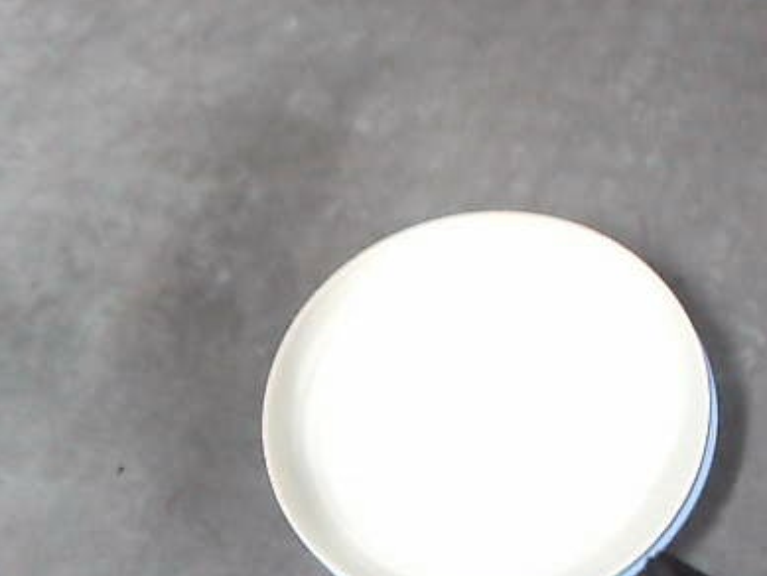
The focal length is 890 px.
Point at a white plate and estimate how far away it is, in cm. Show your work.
Location: (489, 393)
Edges: (263, 420), (714, 420)
Apparent size = 714 - 263 = 451 px
Real size ~ 20.9 cm
Distance = focal length * real size / apparent size = 890 * 20.9 / 451 = 41.2 cm
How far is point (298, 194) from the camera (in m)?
0.56
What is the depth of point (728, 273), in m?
0.43
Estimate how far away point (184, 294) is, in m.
0.55
